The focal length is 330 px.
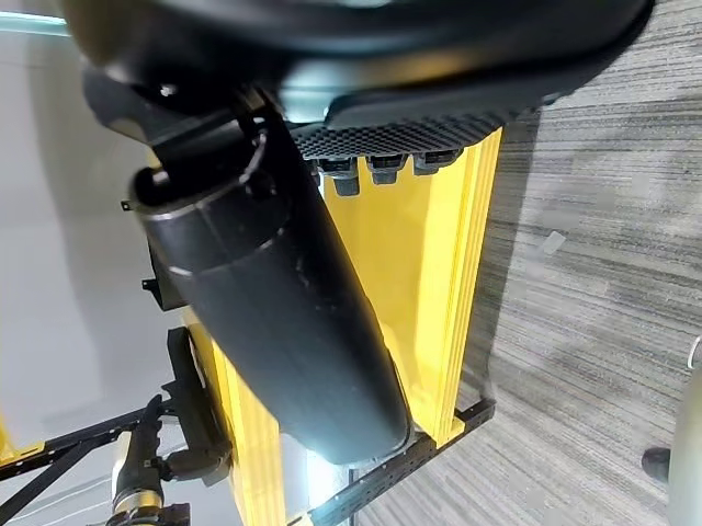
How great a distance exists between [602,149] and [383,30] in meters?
0.61

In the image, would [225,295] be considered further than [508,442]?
No

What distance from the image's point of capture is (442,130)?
2.85 inches

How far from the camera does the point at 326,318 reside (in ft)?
0.22

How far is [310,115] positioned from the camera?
0.204 ft

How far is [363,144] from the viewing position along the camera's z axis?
8.3cm

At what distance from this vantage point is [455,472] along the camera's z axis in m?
0.92

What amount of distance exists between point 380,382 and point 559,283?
24.59 inches

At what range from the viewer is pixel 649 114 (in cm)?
44.4

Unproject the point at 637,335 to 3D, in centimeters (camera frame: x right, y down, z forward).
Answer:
(44.4, 9.8, 50.8)

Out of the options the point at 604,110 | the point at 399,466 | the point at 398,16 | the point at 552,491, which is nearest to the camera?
the point at 398,16

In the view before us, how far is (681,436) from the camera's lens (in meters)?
0.18

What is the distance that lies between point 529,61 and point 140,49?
56 millimetres

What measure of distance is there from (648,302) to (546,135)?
305mm

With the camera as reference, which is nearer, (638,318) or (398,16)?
(398,16)

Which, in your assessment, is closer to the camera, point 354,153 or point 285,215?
point 285,215

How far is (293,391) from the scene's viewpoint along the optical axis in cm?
7.4

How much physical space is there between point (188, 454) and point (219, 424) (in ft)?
0.17

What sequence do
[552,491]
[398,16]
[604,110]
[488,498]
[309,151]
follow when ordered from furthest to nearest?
[488,498]
[552,491]
[604,110]
[309,151]
[398,16]

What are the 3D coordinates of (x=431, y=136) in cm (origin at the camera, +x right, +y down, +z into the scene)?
(1.9, -3.1, 7.6)

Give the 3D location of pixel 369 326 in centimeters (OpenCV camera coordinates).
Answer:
(0.5, 1.2, 7.6)

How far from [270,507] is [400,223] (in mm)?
503

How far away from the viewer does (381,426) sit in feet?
0.29
